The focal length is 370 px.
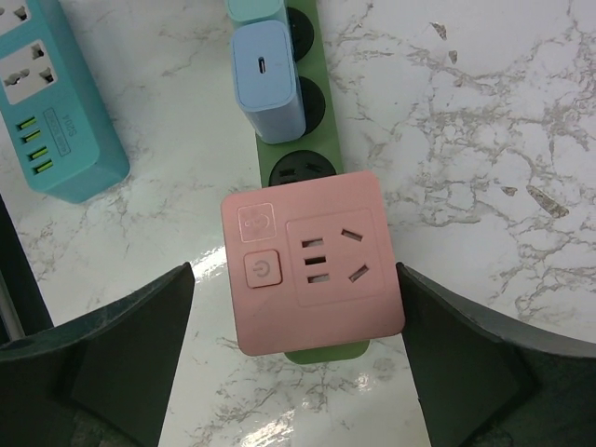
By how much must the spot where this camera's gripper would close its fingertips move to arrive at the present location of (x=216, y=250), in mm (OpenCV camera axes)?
(-47, -4, 77)

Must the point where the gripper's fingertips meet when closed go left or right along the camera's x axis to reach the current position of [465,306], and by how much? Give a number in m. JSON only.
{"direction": "right", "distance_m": 0.048}

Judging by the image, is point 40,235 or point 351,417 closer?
point 351,417

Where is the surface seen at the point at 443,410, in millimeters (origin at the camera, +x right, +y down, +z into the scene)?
(41, 51, 99)

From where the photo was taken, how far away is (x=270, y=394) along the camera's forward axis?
0.21 meters

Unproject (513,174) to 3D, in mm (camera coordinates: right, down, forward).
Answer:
(129, -30, 215)

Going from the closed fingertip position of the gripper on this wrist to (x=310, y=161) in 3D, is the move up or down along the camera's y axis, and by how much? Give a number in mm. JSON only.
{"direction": "up", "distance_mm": 54}

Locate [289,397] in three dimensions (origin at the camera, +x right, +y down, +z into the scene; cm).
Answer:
(-0.4, 9.9, 20.8)

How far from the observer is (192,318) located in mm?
221

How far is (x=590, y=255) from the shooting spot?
0.20 metres

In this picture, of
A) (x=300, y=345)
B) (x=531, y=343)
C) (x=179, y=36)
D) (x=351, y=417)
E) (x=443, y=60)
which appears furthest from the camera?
(x=179, y=36)

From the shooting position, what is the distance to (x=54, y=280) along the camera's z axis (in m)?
0.23

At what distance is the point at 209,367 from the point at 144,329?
12.4cm

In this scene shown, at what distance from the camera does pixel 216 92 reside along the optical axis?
242mm

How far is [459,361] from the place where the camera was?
89 mm

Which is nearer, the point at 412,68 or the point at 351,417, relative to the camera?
the point at 351,417

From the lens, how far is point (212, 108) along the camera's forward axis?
24.1 centimetres

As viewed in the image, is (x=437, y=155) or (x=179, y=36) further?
(x=179, y=36)

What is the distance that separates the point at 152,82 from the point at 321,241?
0.19 metres

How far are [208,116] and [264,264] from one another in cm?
14.9

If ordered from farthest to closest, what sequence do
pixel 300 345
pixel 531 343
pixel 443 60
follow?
pixel 443 60
pixel 300 345
pixel 531 343

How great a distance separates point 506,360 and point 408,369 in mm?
148

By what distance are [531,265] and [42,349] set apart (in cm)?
22.8

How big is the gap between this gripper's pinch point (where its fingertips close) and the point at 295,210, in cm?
3.2

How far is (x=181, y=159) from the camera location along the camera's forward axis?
0.24 meters

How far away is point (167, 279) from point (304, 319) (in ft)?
0.16

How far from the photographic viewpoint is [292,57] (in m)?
0.16
